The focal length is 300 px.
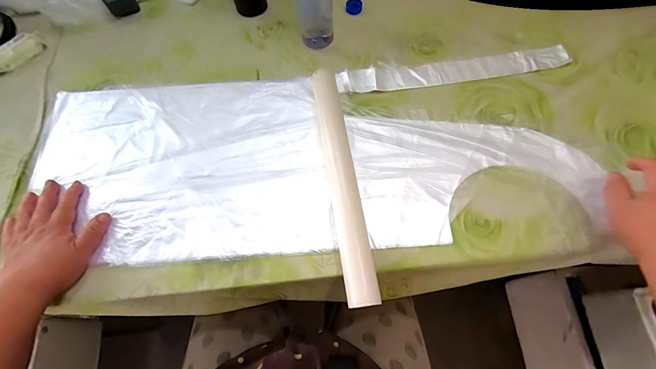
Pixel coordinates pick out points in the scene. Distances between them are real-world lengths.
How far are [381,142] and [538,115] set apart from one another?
0.829 ft

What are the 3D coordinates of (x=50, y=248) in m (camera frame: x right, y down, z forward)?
(-0.345, 0.080, 0.368)

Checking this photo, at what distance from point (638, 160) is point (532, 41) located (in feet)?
0.927

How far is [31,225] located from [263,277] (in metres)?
0.319

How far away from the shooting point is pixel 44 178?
1.472 feet

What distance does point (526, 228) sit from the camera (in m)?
0.394

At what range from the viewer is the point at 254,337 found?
1.507ft

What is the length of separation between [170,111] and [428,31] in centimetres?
48.7

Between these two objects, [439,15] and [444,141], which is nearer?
[444,141]

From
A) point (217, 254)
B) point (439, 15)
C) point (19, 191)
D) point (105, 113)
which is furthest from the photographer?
point (439, 15)

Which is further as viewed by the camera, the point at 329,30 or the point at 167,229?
the point at 329,30

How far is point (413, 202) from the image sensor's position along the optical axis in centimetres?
41.9

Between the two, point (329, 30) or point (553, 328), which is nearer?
point (329, 30)

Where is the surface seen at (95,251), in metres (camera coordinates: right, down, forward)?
(-0.318, 0.091, 0.406)

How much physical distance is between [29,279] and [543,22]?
87.1 cm

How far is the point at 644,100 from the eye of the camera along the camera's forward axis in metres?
0.464

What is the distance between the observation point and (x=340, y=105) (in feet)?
1.580

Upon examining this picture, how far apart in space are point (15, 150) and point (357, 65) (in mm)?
605

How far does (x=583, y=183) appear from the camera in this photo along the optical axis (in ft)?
1.360

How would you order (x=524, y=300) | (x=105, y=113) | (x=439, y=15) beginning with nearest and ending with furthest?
(x=105, y=113) → (x=439, y=15) → (x=524, y=300)

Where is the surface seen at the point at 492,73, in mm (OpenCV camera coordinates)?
(280, -189, 504)

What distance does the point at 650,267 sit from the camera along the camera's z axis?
29.9 centimetres

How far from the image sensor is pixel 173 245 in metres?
0.410
